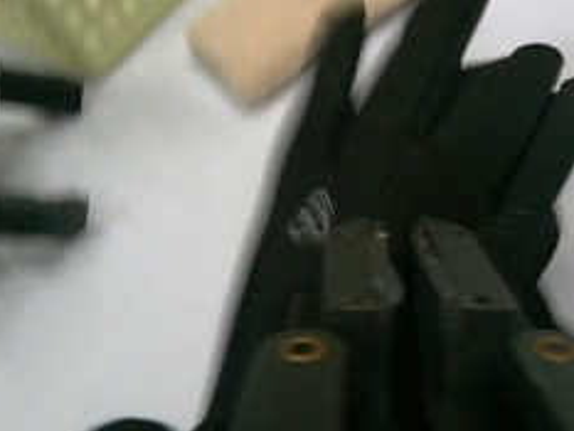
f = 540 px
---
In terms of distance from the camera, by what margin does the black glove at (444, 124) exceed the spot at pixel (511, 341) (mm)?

55 mm

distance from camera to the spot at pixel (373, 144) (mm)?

125 mm

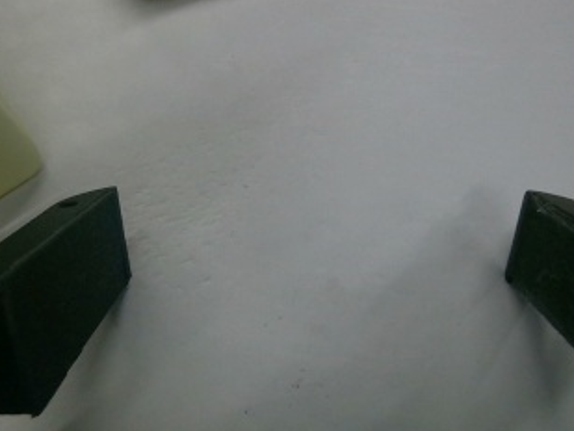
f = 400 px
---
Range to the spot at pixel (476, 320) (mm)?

94 mm

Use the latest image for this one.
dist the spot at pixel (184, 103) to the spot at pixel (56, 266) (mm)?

68 mm

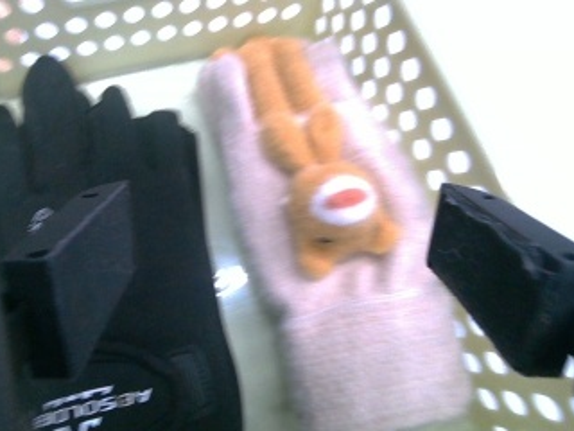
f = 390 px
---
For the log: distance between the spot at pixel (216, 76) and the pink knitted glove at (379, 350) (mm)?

152 mm

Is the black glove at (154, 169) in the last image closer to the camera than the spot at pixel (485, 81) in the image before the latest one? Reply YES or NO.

NO

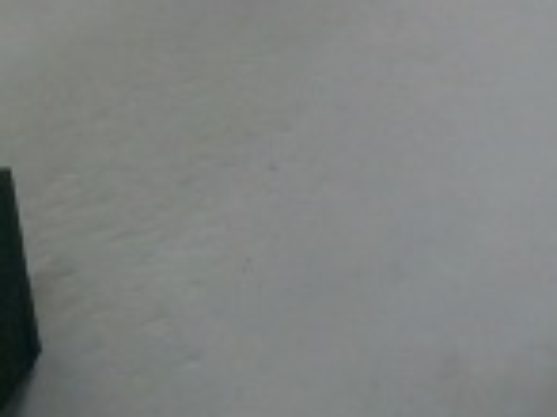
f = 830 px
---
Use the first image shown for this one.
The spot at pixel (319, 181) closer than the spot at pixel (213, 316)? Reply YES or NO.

YES

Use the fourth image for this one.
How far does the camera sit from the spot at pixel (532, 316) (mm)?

98 mm

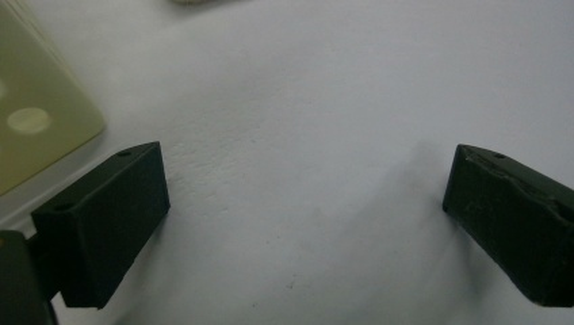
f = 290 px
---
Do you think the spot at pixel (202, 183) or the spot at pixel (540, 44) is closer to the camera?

the spot at pixel (202, 183)

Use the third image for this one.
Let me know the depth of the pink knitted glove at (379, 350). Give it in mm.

152 mm

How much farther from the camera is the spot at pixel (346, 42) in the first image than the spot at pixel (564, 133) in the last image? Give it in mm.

38 mm

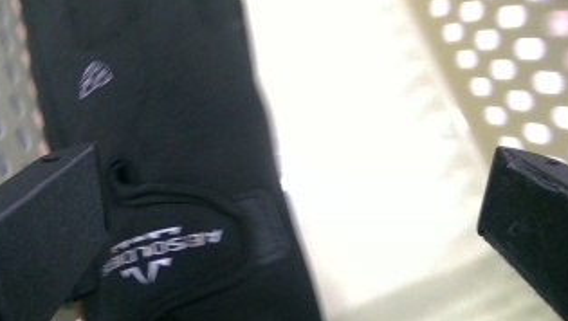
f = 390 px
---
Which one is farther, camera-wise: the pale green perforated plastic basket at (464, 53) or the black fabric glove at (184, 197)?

the pale green perforated plastic basket

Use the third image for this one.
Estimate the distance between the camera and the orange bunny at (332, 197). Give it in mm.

148 mm

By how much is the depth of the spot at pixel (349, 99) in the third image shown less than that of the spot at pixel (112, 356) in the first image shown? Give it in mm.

36 mm

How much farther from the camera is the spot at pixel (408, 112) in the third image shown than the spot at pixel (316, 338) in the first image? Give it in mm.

109 mm

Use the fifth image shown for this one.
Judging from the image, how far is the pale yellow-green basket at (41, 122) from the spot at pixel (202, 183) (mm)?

50 mm

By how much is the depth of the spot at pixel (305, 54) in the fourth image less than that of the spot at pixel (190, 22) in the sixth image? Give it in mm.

54 mm

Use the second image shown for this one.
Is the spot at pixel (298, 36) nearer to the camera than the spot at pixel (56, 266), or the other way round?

the spot at pixel (56, 266)

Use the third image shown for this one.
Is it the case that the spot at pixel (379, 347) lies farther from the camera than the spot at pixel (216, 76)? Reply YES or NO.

NO

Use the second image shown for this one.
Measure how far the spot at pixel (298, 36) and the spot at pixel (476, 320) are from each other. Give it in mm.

100 mm

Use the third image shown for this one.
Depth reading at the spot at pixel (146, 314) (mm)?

150 mm

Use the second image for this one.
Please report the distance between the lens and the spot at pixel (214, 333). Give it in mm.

93 mm

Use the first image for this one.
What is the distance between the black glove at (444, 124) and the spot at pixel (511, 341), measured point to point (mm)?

68 mm

